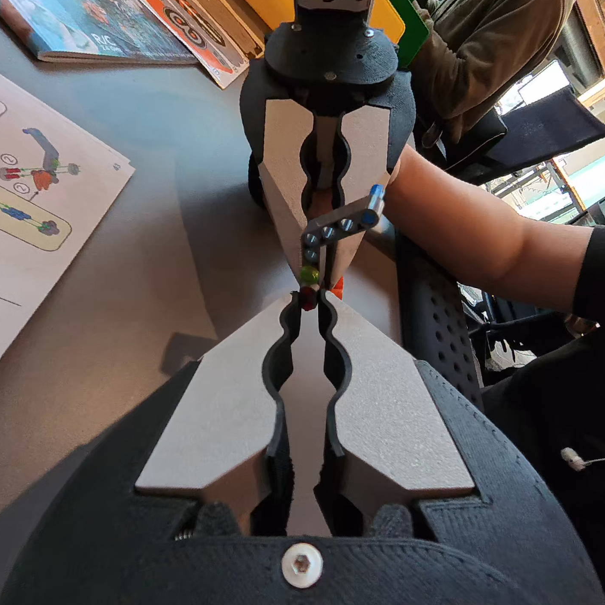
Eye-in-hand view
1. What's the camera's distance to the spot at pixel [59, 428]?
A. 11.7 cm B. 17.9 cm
A. 11.7 cm
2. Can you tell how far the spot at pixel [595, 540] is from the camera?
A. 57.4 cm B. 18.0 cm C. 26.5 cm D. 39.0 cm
C. 26.5 cm
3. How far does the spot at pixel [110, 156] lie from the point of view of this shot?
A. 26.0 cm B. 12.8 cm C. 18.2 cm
C. 18.2 cm
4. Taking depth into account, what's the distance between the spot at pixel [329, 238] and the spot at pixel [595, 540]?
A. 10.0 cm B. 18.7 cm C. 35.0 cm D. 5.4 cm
C. 35.0 cm
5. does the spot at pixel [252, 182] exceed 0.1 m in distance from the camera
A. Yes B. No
A. Yes
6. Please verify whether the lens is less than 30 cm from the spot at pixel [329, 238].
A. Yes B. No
A. Yes
